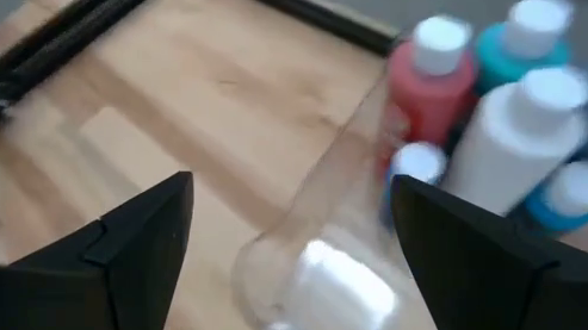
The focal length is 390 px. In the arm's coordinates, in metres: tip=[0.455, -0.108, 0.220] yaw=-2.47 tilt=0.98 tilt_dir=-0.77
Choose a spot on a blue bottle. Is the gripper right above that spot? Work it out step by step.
Blue bottle: at (522, 45)
Where the gripper would land: (325, 318)
Error right in the image ≈ 0.129 m
Error up in the image ≈ 0.116 m
Image right, in the arm's axes = (cos(yaw), sin(yaw)) = (cos(-2.47), sin(-2.47)) = (-0.783, -0.622)
Image up, in the arm's axes = (-sin(yaw), cos(yaw)) = (0.622, -0.783)
Move = error right × image right + error up × image up = 0.129 × (-0.783, -0.622) + 0.116 × (0.622, -0.783) = (-0.029, -0.171) m
New position = tip + move = (0.455, -0.108) + (-0.029, -0.171) = (0.426, -0.279) m
Length of the move = √((-0.029)² + (-0.171)²) = 0.173 m
Lined up (within 0.02 m)? 0.173 ≥ 0.02, so no
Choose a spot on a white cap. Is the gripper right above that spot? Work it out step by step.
White cap: at (443, 32)
Where the gripper would land: (325, 318)
Error right in the image ≈ 0.083 m
Error up in the image ≈ 0.118 m
Image right, in the arm's axes = (cos(yaw), sin(yaw)) = (cos(-2.47), sin(-2.47)) = (-0.783, -0.622)
Image up, in the arm's axes = (-sin(yaw), cos(yaw)) = (0.622, -0.783)
Move = error right × image right + error up × image up = 0.083 × (-0.783, -0.622) + 0.118 × (0.622, -0.783) = (0.008, -0.144) m
New position = tip + move = (0.455, -0.108) + (0.008, -0.144) = (0.463, -0.252) m
Length of the move = √(0.008² + (-0.144)²) = 0.144 m
Lined up (within 0.02 m)? 0.144 ≥ 0.02, so no
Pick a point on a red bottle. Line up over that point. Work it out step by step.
Red bottle: at (429, 68)
Where the gripper would land: (325, 318)
Error right in the image ≈ 0.076 m
Error up in the image ≈ 0.107 m
Image right, in the arm's axes = (cos(yaw), sin(yaw)) = (cos(-2.47), sin(-2.47)) = (-0.783, -0.622)
Image up, in the arm's axes = (-sin(yaw), cos(yaw)) = (0.622, -0.783)
Move = error right × image right + error up × image up = 0.076 × (-0.783, -0.622) + 0.107 × (0.622, -0.783) = (0.007, -0.131) m
New position = tip + move = (0.455, -0.108) + (0.007, -0.131) = (0.462, -0.239) m
Length of the move = √(0.007² + (-0.131)²) = 0.131 m
Lined up before the move (within 0.02 m)? 0.131 ≥ 0.02, so no
